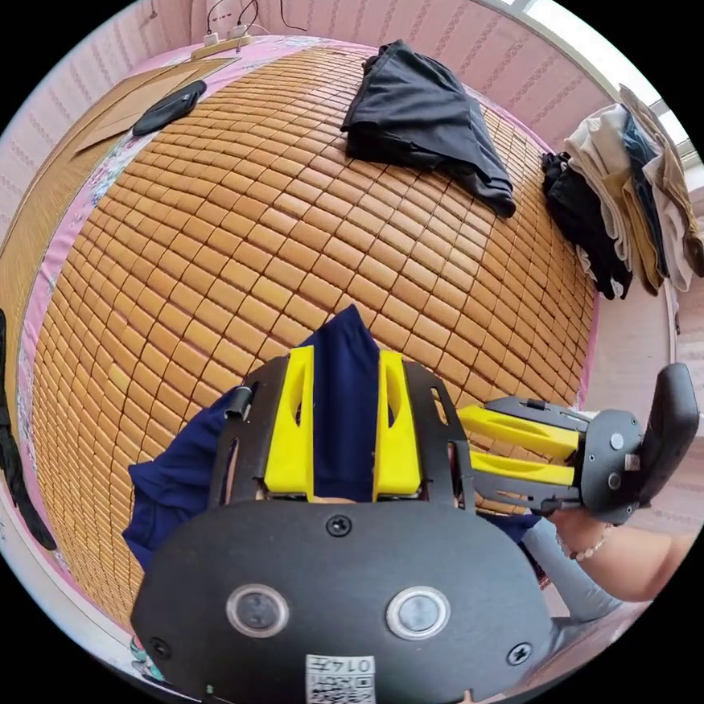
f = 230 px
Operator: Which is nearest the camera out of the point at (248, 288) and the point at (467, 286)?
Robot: The point at (248, 288).
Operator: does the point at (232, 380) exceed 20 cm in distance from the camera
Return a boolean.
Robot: True
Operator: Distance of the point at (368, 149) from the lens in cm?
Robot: 28.5 cm.
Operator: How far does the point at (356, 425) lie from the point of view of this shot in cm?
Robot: 27.6 cm.
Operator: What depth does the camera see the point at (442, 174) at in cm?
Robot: 32.5 cm.
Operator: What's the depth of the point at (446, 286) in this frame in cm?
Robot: 31.5 cm.
